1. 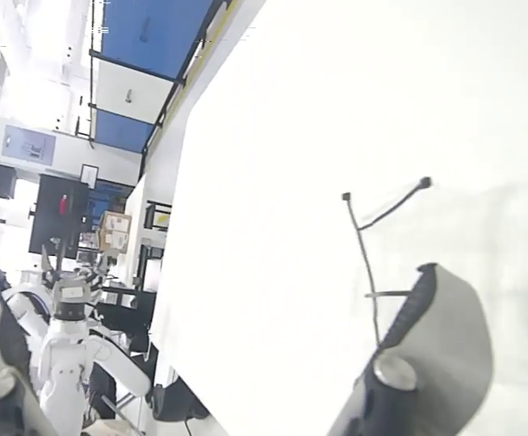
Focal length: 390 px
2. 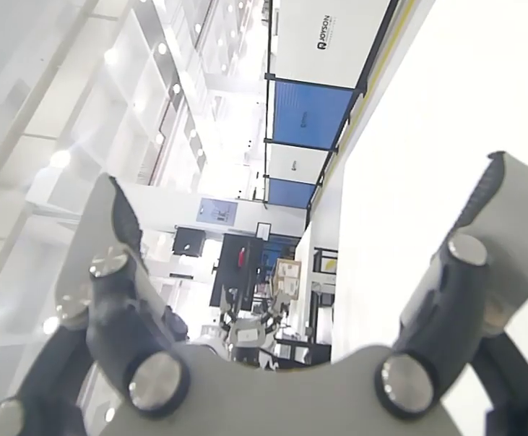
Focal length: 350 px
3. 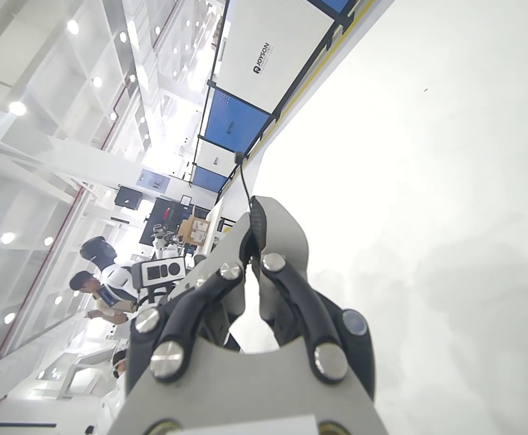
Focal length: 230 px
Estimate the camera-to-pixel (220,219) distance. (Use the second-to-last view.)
approx. 6.35 m
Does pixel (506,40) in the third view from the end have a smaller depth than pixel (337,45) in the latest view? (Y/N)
Y
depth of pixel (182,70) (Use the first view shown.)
approx. 4.21 m
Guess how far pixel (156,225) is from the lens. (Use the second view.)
approx. 6.37 m
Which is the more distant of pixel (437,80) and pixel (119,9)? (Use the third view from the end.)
pixel (119,9)
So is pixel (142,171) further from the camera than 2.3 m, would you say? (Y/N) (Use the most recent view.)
Y
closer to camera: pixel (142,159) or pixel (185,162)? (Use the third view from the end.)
pixel (185,162)
